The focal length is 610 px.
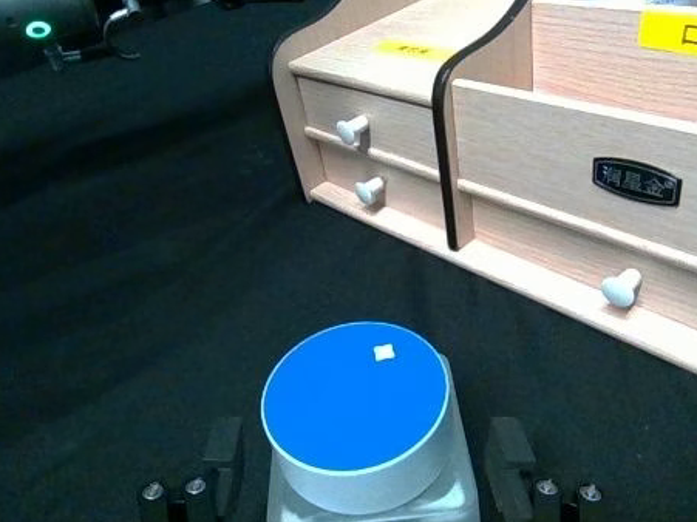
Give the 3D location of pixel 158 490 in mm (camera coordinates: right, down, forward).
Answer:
(-43, 52, 137)

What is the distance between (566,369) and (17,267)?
32.1cm

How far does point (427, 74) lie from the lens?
0.896 ft

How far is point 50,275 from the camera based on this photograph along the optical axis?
35.7 cm

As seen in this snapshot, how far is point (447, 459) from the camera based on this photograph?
17.0 cm

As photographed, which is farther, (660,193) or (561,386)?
(561,386)

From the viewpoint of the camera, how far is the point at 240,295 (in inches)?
12.07

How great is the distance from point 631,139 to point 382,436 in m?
0.125

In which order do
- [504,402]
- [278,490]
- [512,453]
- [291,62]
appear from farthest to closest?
[291,62] > [504,402] > [278,490] > [512,453]

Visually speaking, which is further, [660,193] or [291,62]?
[291,62]

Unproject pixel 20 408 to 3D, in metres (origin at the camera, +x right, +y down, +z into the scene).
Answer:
(-0.149, 0.067, 0.274)

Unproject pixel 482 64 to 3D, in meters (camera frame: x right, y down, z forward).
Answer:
(0.056, -0.083, 0.253)

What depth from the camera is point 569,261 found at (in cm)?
25.5

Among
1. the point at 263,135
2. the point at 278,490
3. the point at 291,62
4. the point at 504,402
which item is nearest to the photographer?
the point at 278,490

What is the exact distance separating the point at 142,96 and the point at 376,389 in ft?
1.599

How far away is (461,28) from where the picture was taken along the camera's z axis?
0.316 m

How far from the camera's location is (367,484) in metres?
0.156

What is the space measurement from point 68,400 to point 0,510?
2.07 inches

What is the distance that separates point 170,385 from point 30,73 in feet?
1.991

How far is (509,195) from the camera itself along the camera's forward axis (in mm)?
255

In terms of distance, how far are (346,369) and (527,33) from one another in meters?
0.177

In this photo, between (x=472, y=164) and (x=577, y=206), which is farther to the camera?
(x=472, y=164)

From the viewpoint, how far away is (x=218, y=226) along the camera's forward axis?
1.191 ft
